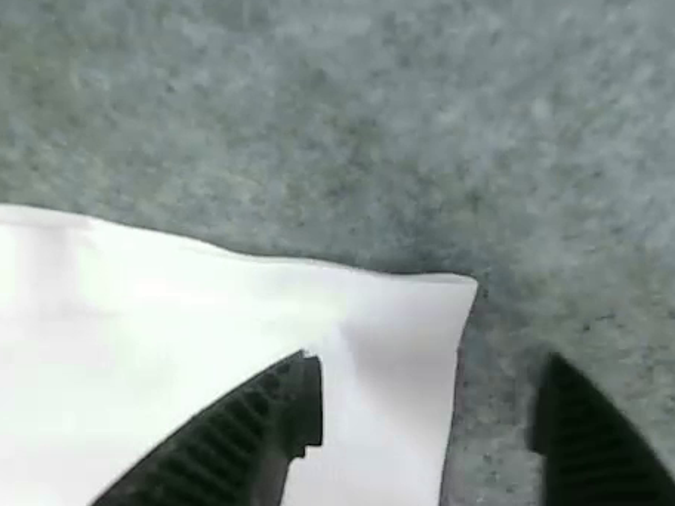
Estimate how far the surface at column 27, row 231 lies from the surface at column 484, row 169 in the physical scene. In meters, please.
approximately 0.089 meters
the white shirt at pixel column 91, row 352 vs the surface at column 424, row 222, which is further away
the white shirt at pixel column 91, row 352
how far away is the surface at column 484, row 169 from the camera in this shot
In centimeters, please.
approximately 11.5 centimeters
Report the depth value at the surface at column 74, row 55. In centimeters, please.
approximately 11.4 centimeters
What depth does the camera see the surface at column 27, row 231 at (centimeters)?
approximately 13.5 centimeters
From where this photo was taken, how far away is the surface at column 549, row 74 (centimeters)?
approximately 10.5 centimeters
